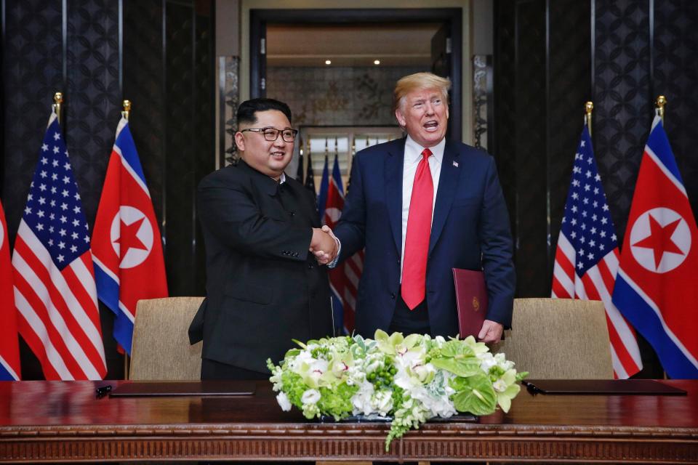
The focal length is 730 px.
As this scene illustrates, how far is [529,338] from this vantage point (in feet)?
7.38

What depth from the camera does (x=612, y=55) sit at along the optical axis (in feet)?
12.2

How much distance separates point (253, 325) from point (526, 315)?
0.84m

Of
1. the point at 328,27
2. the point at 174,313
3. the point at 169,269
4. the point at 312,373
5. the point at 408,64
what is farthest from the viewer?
the point at 408,64

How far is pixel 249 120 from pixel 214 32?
10.5ft

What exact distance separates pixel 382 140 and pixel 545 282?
18.1 ft

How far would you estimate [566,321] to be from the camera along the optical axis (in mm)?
2227

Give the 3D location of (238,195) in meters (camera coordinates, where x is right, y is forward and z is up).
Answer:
(-0.32, 2.13, 0.11)

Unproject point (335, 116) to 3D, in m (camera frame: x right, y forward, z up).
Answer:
(-0.17, 9.27, 1.46)

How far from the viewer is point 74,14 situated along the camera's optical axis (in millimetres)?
3748

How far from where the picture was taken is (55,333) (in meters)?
3.40

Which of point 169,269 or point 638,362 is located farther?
point 169,269

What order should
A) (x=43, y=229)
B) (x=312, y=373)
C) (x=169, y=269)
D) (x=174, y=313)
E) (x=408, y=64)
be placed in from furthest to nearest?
(x=408, y=64) → (x=169, y=269) → (x=43, y=229) → (x=174, y=313) → (x=312, y=373)

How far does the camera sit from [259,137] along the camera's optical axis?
2184 millimetres

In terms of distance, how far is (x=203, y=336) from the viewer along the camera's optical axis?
2076 millimetres

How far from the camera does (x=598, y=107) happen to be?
372cm

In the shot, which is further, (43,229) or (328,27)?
(328,27)

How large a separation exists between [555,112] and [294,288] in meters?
2.42

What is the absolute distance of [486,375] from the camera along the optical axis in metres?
1.30

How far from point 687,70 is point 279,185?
2.38m

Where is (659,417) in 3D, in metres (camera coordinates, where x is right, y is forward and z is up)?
(0.59, 1.39, -0.35)

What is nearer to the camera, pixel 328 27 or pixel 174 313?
pixel 174 313

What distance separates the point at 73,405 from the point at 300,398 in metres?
0.53
